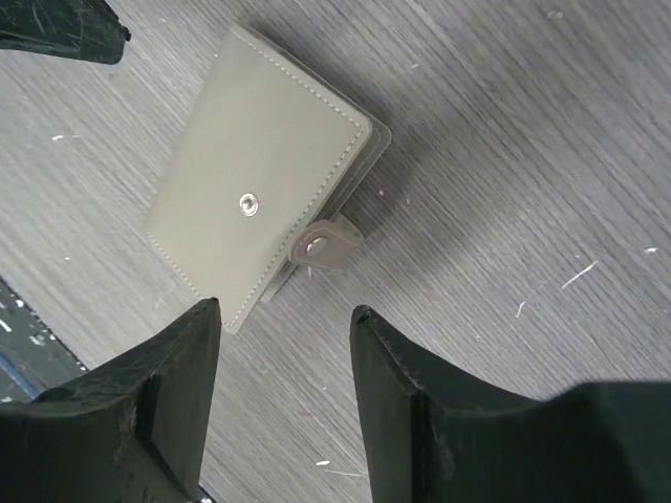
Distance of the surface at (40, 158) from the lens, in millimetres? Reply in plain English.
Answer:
The surface at (40, 158) sits 234 millimetres from the camera.
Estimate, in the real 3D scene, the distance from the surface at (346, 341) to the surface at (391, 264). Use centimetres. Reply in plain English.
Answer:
distance from the surface at (346, 341) to the surface at (391, 264) is roughly 4.8 centimetres
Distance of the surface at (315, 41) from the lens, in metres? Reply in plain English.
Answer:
The depth of the surface at (315, 41) is 0.181 metres.
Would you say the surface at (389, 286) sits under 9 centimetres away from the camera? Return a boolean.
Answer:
False
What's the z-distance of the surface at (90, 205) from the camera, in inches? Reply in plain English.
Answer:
The distance between the lens and the surface at (90, 205) is 9.3 inches.
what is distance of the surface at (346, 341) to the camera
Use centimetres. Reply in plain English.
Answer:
Looking through the camera, the surface at (346, 341) is about 22.8 centimetres away.
